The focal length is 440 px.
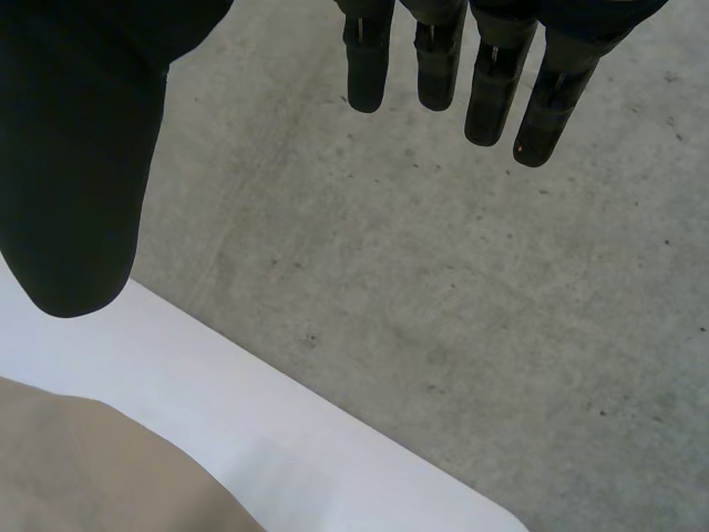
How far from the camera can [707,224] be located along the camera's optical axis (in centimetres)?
59.4

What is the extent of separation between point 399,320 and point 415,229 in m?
0.142

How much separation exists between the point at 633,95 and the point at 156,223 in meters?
0.739

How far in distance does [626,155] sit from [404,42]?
0.350 m

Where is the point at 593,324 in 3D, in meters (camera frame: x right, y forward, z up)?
(0.354, 0.633, -0.090)

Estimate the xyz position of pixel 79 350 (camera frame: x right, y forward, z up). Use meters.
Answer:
(-0.319, 0.509, -0.104)

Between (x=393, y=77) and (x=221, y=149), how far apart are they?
0.290m

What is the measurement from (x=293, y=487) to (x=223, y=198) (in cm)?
43.4

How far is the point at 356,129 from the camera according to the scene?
656 mm

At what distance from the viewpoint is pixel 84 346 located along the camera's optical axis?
521mm

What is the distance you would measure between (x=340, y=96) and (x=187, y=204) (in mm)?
300

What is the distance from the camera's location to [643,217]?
606 mm

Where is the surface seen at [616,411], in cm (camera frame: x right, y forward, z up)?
(39.4, 64.1, -22.1)

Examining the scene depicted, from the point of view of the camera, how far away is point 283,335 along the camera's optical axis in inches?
27.94

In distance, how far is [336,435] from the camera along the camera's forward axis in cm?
64.2

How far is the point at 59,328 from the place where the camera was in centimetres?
52.4

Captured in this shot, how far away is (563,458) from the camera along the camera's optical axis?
2.166ft

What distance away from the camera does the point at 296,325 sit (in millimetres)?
704
